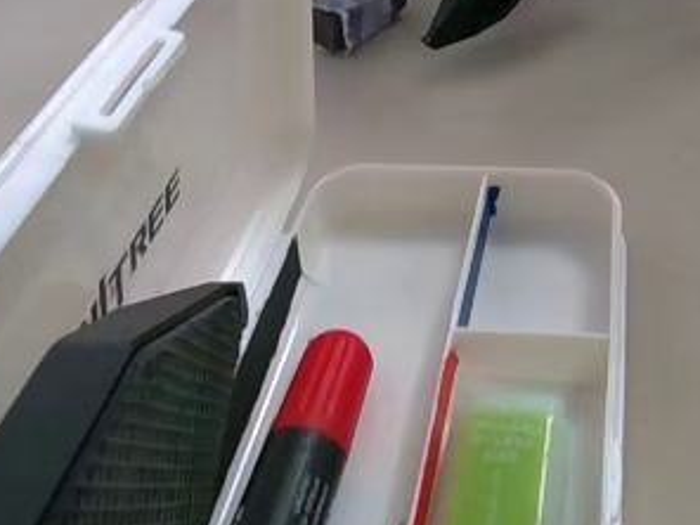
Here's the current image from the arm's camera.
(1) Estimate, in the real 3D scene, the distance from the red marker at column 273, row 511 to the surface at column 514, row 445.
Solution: 46 millimetres
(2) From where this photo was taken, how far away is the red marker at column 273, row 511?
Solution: 176 millimetres
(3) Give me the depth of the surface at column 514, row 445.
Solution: 176 millimetres
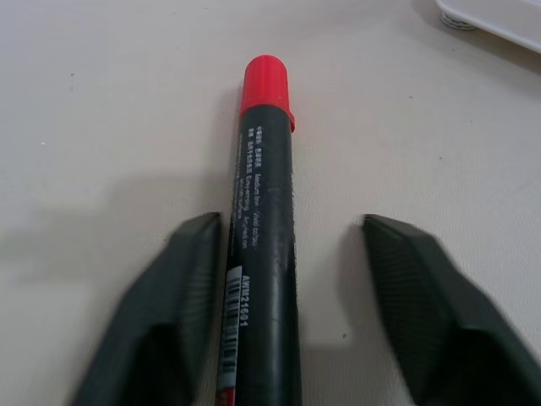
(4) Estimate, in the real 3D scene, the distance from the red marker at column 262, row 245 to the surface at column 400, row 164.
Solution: 60 millimetres
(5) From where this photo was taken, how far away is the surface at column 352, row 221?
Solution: 103 millimetres
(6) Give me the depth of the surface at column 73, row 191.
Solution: 111 millimetres
